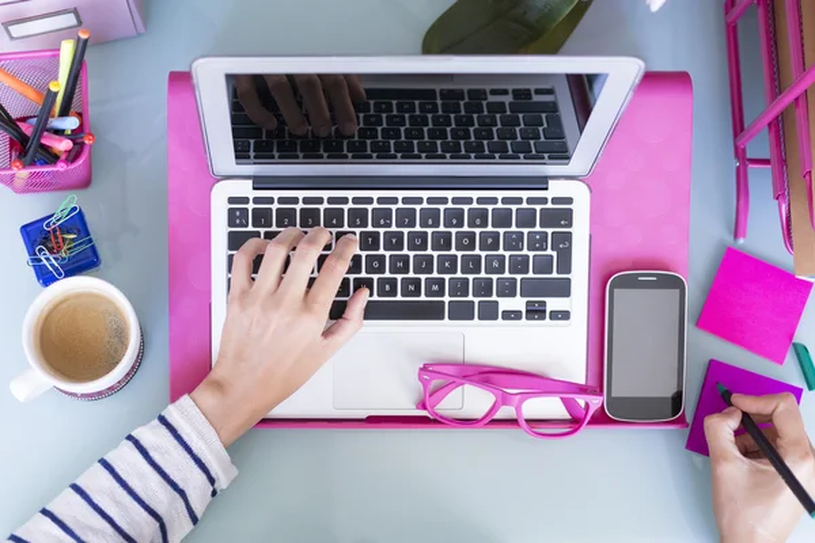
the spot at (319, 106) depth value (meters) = 0.76
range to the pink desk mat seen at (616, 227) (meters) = 0.87
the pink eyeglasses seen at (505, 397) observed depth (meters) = 0.83
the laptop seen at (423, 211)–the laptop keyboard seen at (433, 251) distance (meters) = 0.03
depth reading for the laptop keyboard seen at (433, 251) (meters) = 0.85
